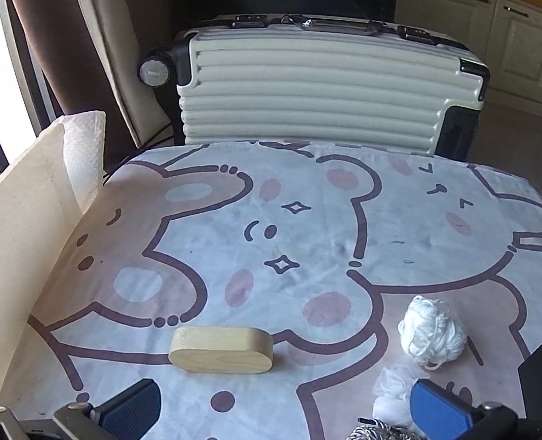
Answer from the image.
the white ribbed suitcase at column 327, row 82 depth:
53.4 cm
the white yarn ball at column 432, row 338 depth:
29.3 cm
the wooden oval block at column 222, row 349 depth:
29.3 cm
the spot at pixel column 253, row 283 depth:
39.5 cm
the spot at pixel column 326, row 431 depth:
27.1 cm
